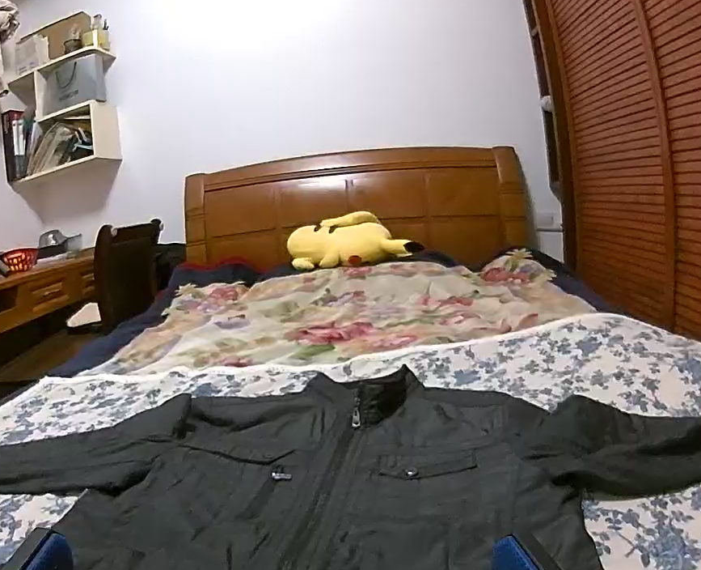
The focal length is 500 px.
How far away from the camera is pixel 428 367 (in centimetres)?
84.6

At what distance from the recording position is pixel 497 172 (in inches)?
80.07

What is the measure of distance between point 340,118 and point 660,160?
1.389m

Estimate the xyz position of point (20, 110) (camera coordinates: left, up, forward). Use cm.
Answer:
(155.4, 95.9, 198.3)

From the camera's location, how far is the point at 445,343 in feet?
3.288

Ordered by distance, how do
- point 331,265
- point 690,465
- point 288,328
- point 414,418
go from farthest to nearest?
point 331,265
point 288,328
point 414,418
point 690,465

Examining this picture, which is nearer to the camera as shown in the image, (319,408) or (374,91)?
(319,408)

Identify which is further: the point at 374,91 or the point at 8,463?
the point at 374,91

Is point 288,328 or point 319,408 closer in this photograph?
point 319,408

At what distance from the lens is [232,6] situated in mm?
2047

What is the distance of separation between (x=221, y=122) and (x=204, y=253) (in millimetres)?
607

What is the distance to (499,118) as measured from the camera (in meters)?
2.057

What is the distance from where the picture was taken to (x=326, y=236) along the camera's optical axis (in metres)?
1.901

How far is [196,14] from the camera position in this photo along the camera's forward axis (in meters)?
2.052

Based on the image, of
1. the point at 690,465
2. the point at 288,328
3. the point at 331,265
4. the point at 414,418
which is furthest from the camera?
the point at 331,265

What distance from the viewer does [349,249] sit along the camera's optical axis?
6.099 feet

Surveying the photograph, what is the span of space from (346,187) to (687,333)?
56.37 inches

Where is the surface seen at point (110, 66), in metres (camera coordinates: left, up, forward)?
(1.101, 1.127, 2.087)

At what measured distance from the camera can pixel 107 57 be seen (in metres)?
2.014

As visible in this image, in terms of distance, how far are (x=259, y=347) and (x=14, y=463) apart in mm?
638

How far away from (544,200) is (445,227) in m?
0.505

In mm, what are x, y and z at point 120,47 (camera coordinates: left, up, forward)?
(1045, 1222, 2074)

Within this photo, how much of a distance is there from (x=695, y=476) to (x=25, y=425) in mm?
1017
